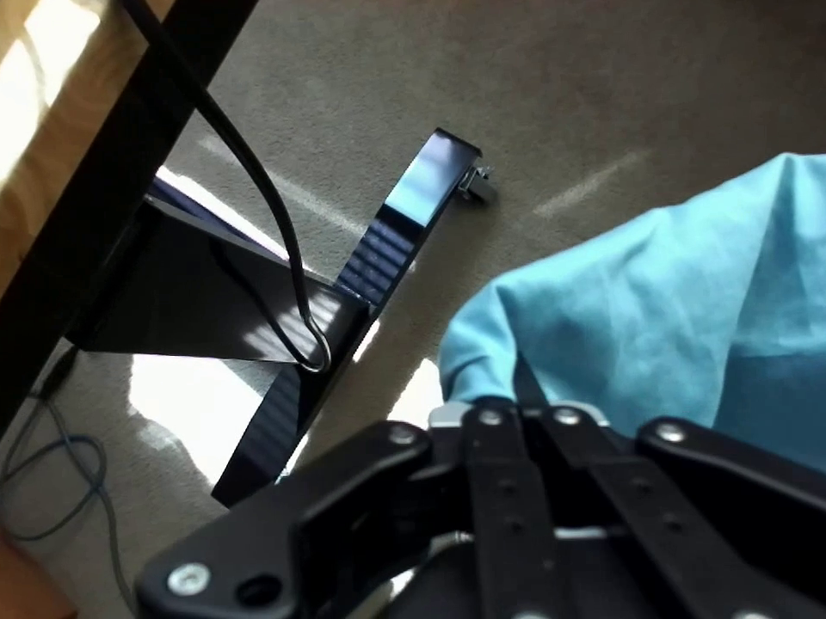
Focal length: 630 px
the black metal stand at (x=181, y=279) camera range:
17 in
